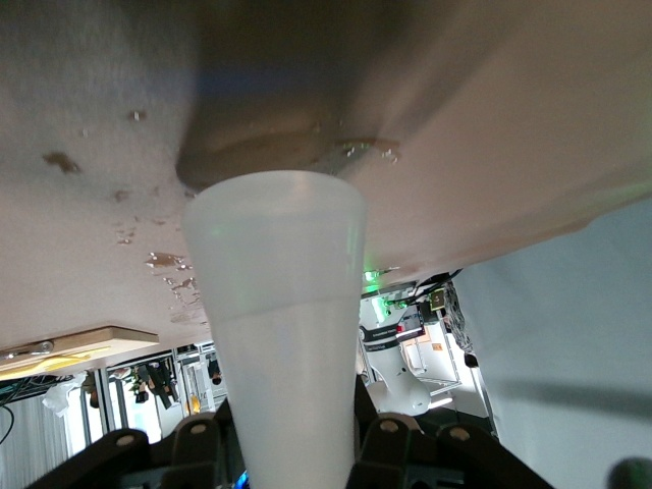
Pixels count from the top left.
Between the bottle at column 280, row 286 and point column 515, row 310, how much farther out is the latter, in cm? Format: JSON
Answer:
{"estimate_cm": 168.7}
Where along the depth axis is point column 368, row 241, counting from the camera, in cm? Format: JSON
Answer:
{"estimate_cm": 35.9}
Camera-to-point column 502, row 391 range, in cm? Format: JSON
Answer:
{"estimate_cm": 199.8}
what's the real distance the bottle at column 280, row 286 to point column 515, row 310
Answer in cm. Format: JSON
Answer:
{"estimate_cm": 192.2}
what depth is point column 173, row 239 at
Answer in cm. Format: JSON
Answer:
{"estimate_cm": 20.3}
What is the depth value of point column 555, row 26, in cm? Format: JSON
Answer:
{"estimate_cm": 10.5}
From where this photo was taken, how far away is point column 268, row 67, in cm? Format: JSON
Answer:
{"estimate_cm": 9.2}
